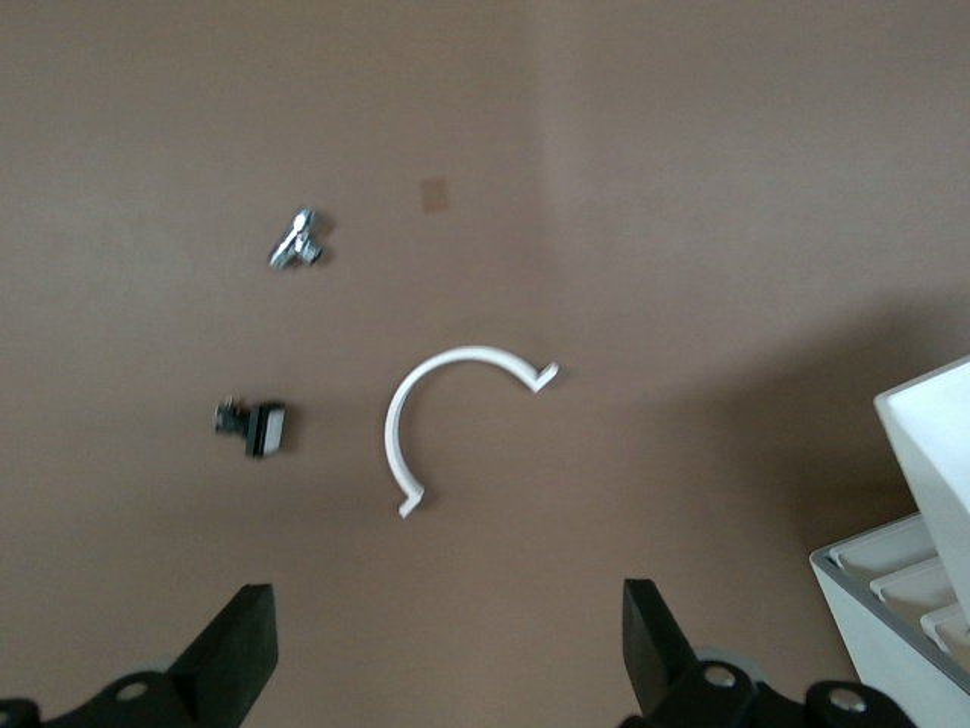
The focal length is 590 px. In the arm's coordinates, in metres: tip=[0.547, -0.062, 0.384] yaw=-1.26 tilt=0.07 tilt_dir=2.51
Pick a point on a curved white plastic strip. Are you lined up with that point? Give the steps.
Curved white plastic strip: pixel (490, 355)
Where the gripper would land: (504, 382)
Error right in the image ≈ -0.012 m
Error up in the image ≈ 0.026 m
Image right, in the arm's axes = (cos(yaw), sin(yaw)) = (cos(-1.26), sin(-1.26)) = (0.306, -0.952)
Image up, in the arm's axes = (-sin(yaw), cos(yaw)) = (0.952, 0.306)
Move = error right · image right + error up · image up = -0.012 · (0.306, -0.952) + 0.026 · (0.952, 0.306) = (0.021, 0.019) m
New position = tip + move = (0.547, -0.062) + (0.021, 0.019) = (0.568, -0.043) m
Length of the move = √(0.021² + 0.019²) = 0.028 m
Lined up (within 0.02 m)? 0.028 ≥ 0.02, so no
